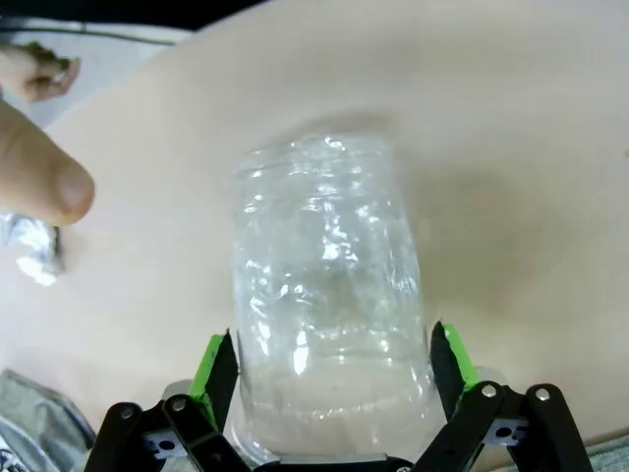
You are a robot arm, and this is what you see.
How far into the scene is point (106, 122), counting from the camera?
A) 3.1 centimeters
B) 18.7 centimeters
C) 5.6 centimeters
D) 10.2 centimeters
B
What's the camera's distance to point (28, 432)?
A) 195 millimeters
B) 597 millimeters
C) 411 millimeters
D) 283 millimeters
D
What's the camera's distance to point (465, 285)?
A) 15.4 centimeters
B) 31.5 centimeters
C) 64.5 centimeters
A
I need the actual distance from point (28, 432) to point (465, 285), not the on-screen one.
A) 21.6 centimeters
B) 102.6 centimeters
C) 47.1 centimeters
C
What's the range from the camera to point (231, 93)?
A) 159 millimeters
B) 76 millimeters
A
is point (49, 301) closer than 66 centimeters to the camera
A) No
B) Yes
B
